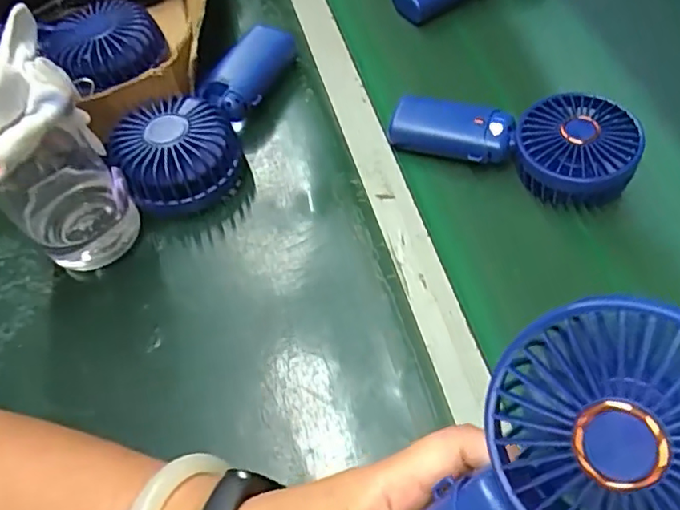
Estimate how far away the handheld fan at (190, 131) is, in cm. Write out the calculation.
Edges: (114, 166), (295, 41)
Actual size: about 17.2 cm
Size in pixels = sqrt((295 - 114)^2 + (166 - 41)^2) = 220 px
Focal length: about 580 px
Depth = focal length * actual size / size in pixels = 580 * 17.2 / 220 = 45.3 cm
